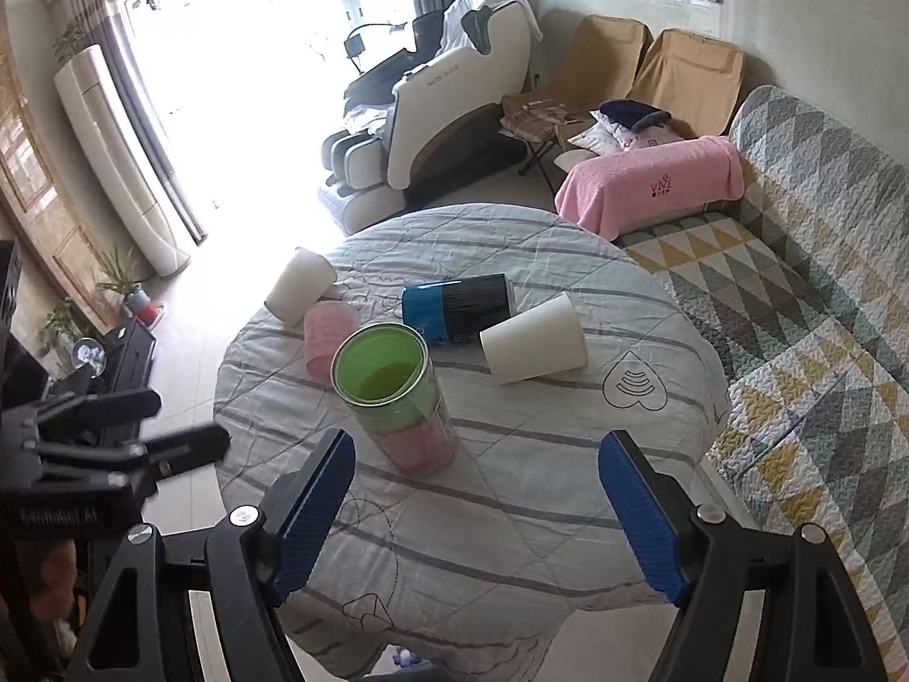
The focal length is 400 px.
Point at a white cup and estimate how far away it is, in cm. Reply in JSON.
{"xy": [540, 341], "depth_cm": 34.0}
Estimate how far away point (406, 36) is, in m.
1.885
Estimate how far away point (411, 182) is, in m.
1.813
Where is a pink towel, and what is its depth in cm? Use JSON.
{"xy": [608, 193], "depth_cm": 89.6}
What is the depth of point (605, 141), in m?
1.298
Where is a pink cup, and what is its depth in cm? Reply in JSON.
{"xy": [329, 321], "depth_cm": 39.8}
